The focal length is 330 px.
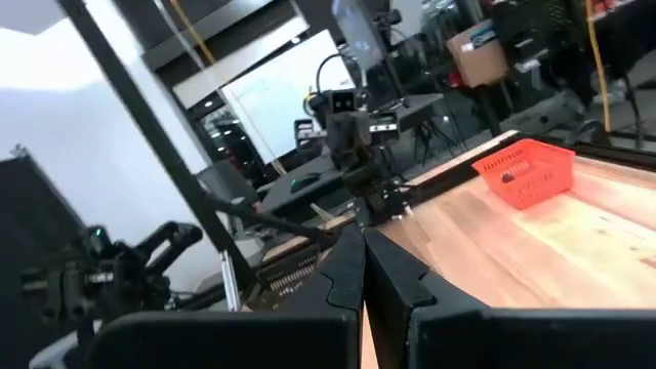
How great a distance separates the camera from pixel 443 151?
377.1 cm

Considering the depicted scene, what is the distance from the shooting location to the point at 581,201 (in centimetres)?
47.7

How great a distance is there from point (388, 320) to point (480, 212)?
22.54 inches

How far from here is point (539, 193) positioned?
1.700ft

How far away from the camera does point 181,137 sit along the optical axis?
350.1cm

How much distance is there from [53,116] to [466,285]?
3.061 metres

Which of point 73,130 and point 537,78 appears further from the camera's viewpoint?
point 73,130

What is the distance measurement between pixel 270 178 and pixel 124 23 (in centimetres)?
207.7

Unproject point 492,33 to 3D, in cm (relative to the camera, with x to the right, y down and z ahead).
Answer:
(102.6, -97.9, 213.5)

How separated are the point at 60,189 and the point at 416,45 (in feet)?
11.209

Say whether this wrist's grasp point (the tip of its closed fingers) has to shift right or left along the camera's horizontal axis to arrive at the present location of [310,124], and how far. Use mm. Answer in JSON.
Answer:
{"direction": "left", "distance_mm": 53}

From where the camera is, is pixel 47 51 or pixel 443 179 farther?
pixel 47 51

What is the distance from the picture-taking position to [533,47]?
2.102 metres

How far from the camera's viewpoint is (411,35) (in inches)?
138.92

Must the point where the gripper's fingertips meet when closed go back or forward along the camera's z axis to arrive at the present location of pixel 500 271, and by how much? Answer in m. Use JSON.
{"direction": "forward", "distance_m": 0.321}

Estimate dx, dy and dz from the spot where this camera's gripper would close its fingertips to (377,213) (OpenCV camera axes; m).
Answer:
(0.089, 0.049, 0.649)

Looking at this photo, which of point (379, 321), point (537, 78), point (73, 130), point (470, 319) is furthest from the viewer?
point (73, 130)

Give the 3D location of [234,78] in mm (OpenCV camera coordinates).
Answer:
(-1010, -1068, 3339)

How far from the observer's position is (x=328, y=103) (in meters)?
0.608

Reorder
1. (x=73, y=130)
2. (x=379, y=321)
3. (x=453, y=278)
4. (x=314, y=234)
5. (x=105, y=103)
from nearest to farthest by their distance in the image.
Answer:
(x=379, y=321) < (x=453, y=278) < (x=314, y=234) < (x=73, y=130) < (x=105, y=103)

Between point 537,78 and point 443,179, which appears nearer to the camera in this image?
point 443,179

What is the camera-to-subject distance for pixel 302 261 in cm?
74.7

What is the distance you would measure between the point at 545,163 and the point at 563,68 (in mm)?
2173

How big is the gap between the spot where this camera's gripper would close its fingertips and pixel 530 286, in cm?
36.4

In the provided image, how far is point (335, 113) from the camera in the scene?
610mm

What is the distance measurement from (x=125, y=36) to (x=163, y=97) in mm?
653

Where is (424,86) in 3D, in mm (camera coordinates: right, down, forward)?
(1000, -1077, 3656)
